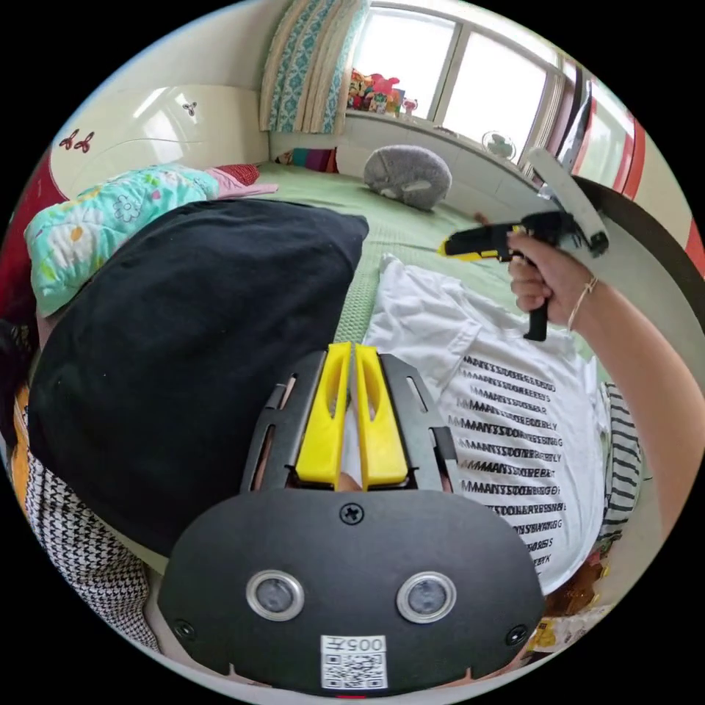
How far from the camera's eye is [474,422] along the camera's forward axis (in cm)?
28.6

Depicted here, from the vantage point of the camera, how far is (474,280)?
0.560 m

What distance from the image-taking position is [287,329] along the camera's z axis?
0.608 ft

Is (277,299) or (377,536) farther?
(277,299)

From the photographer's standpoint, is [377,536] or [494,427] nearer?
[377,536]

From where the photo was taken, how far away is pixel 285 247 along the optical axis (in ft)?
0.681

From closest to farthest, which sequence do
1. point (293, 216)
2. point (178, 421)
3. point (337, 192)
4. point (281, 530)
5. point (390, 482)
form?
1. point (281, 530)
2. point (390, 482)
3. point (178, 421)
4. point (293, 216)
5. point (337, 192)

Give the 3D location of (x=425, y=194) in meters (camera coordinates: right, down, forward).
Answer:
(0.402, -0.956, 0.952)

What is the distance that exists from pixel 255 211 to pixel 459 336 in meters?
0.411

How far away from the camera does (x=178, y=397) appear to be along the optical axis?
12.6 centimetres

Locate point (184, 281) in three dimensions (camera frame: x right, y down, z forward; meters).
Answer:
(-0.170, -0.074, 0.152)

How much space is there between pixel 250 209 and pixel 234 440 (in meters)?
0.305

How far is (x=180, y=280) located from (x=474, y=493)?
0.443 meters

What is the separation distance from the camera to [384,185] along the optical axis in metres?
0.982

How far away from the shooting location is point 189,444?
0.392 ft

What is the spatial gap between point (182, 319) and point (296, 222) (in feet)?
0.627

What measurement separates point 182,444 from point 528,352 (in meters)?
0.629

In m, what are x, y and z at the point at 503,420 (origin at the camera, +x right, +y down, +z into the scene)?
(0.249, 0.108, 0.290)

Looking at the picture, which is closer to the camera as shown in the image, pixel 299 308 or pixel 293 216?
pixel 299 308

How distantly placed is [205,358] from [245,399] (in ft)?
0.163

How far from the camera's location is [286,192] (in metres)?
0.796

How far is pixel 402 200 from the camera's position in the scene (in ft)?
3.342

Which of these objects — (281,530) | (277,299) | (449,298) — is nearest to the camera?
(281,530)
